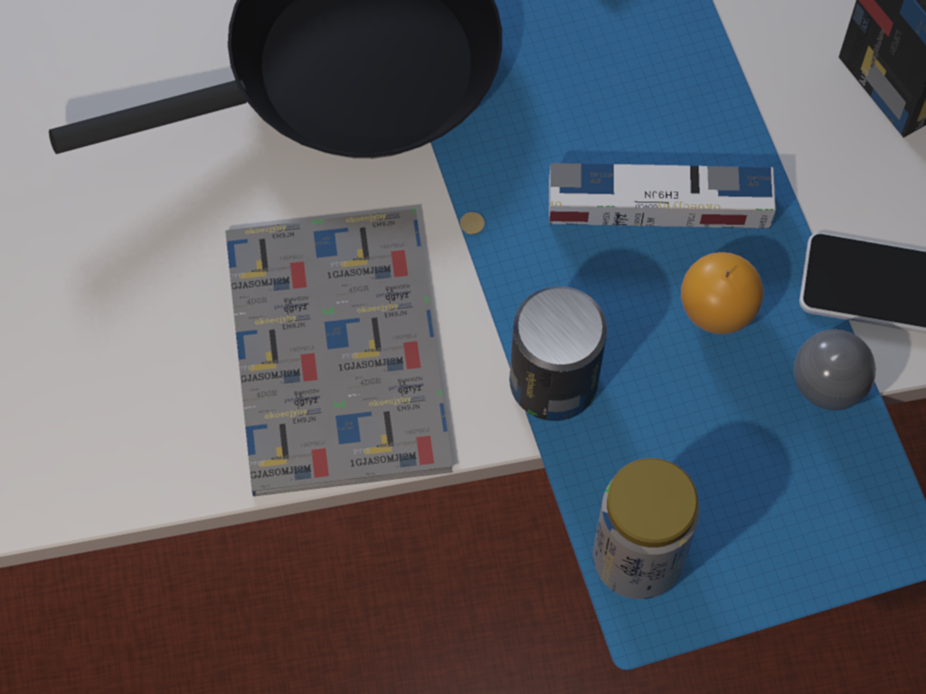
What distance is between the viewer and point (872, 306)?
1.86 m

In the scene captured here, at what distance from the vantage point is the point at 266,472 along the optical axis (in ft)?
5.87

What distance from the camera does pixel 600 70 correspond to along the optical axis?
6.448 feet

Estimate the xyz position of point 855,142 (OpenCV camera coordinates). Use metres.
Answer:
(0.345, -0.180, 1.940)

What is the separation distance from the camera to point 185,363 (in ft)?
6.05

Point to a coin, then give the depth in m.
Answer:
(472, 223), 1.897 m

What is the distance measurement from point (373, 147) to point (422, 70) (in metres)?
0.09

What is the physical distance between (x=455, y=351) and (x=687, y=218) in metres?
0.23

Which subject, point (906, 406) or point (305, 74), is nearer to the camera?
point (305, 74)

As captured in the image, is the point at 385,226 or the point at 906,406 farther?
the point at 906,406

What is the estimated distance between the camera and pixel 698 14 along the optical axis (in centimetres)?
199.2

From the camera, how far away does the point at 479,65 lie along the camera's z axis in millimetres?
1945

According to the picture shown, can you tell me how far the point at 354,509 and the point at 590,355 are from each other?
0.77 m

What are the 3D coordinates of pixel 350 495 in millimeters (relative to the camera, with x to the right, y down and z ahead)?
(-92, 122, 1805)

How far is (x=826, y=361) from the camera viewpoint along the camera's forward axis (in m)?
1.78

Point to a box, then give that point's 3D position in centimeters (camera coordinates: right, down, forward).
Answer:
(661,195), at (16.9, -12.9, 187.4)

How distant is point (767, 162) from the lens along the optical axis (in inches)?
75.93

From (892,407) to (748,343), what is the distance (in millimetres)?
694
